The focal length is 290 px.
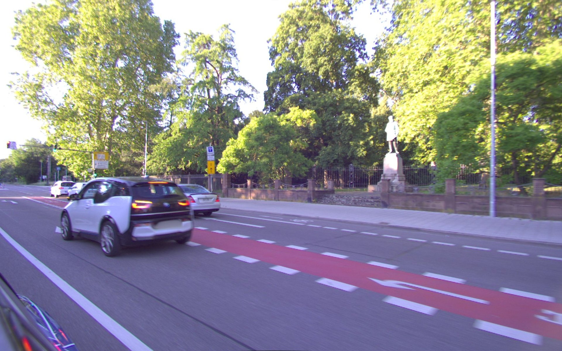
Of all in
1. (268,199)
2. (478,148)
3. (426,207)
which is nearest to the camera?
(478,148)

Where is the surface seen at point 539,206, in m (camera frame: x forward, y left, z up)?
(10.88, -9.79, -1.15)

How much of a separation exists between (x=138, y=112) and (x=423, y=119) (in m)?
34.2

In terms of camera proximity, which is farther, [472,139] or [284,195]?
[284,195]

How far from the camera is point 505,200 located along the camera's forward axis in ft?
38.1

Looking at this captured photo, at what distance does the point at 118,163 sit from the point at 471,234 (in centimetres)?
4350

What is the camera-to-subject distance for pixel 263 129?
65.9 feet

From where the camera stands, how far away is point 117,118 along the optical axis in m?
38.8

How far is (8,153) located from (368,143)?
1555 inches

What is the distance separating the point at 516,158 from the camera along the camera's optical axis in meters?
15.8

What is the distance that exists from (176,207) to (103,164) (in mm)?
39187

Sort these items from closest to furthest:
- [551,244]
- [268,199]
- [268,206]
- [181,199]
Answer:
1. [181,199]
2. [551,244]
3. [268,206]
4. [268,199]

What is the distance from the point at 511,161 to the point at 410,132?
35.7ft

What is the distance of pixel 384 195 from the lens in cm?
1791

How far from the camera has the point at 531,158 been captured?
15.2m

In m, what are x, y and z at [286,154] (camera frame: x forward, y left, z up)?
(20.22, -0.65, 1.33)

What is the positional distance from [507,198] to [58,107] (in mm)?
47318

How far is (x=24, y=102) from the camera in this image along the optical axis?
106 ft

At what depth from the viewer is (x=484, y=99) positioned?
42.6 ft

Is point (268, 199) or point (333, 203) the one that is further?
point (268, 199)

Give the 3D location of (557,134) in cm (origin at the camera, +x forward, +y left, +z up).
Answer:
(1149, -1104, 155)

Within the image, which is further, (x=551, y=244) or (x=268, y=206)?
(x=268, y=206)

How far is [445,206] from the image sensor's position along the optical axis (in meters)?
13.1
